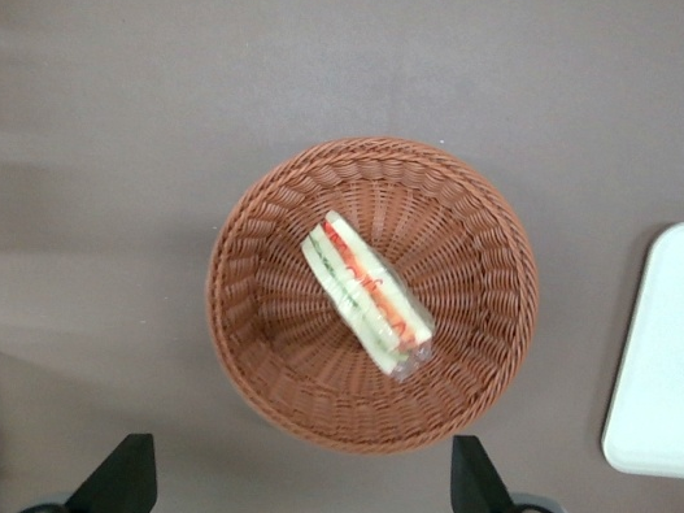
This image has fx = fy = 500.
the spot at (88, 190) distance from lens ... 0.483m
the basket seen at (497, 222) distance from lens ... 0.426m
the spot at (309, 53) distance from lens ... 0.453m
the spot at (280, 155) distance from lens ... 0.472m
